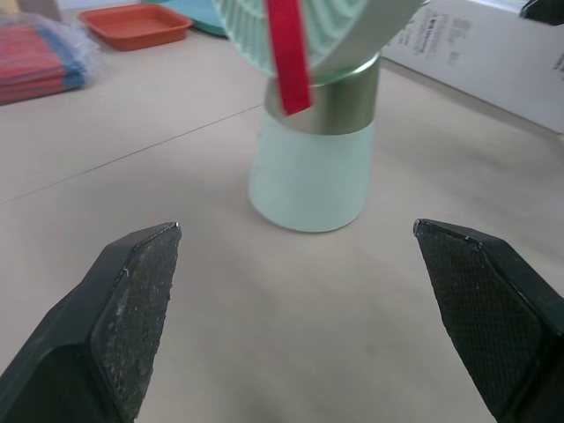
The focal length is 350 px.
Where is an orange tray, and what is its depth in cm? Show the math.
Pixel: (150, 33)
Opposite edges: (93, 32), (191, 20)
Apparent size = sqrt((191 - 93)**2 + (32 - 20)**2) = 99 px
Physical size ~ 11.9 cm
Distance = focal length * physical size / apparent size = 350 * 11.9 / 99 = 42.1 cm
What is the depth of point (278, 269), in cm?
19.3
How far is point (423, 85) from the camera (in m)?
0.403
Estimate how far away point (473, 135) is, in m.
0.324
